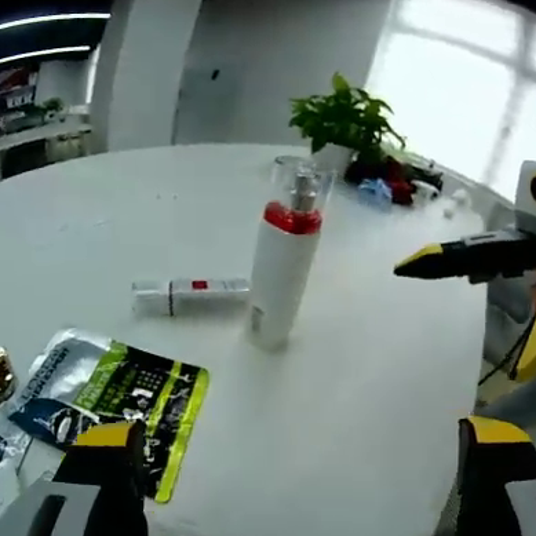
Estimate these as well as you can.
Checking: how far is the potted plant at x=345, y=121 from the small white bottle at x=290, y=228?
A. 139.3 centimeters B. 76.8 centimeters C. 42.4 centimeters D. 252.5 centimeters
B
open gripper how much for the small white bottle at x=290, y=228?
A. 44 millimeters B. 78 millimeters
A
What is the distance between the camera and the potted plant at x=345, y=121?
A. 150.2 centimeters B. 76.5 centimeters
B
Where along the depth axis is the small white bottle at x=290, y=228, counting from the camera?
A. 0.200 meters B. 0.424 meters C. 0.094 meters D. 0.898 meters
A
